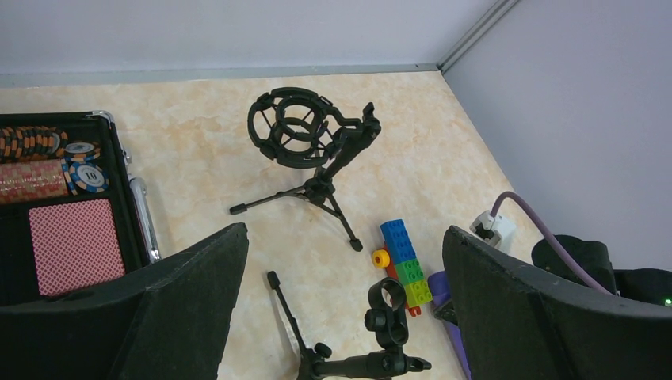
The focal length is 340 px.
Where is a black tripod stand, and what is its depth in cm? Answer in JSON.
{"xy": [386, 363], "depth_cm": 27.2}
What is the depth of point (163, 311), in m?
0.083
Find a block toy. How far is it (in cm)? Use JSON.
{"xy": [393, 257], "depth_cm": 51.3}
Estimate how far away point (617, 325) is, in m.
0.053
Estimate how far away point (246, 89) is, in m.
0.562
